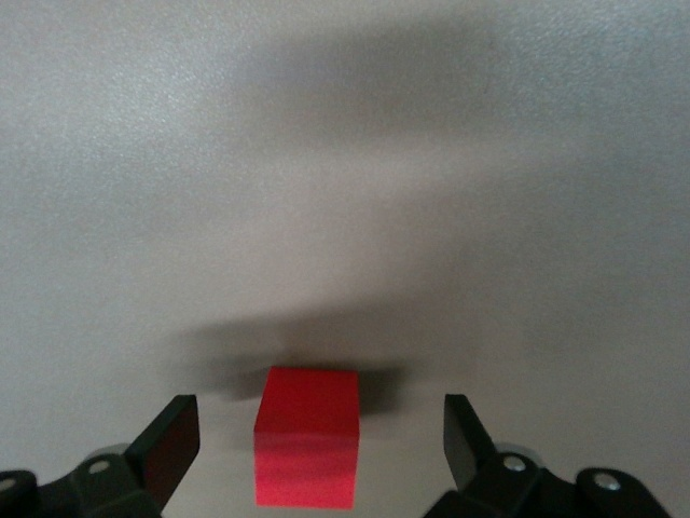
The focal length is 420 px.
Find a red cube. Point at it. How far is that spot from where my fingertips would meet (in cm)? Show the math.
Where the fingertips would meet: pixel (322, 421), depth ≈ 16.4 cm
Red cube: pixel (306, 451), depth ≈ 13.4 cm
Ahead = object depth − fingertip depth = 13.4 − 16.4 = -3.0 cm
Right of the fingertips ≈ -0.3 cm
Down from the fingertips ≈ -0.2 cm
Straight-line distance = √(ahead² + right² + down²) = √((-3.0)² + (-0.3)² + (-0.2)²) = 3.0 cm
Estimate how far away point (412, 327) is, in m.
0.150
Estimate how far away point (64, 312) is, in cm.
15.2
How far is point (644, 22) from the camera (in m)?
0.116
